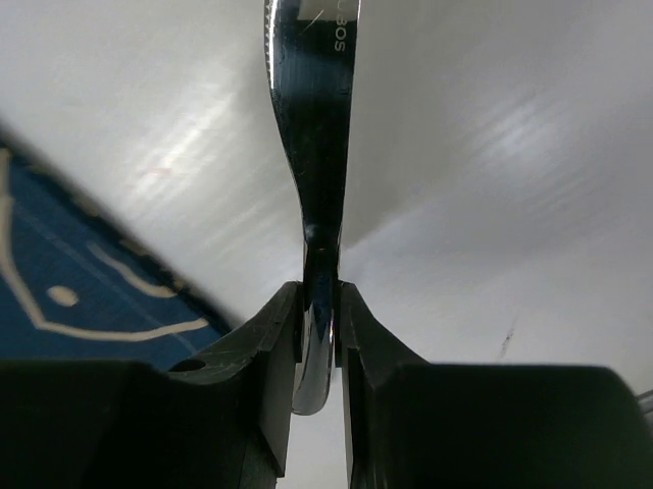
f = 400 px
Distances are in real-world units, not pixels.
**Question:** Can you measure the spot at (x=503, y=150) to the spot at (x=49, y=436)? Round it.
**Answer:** 15 cm

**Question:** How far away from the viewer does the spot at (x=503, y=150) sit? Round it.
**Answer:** 14 cm

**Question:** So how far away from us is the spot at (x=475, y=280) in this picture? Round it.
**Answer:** 17 cm

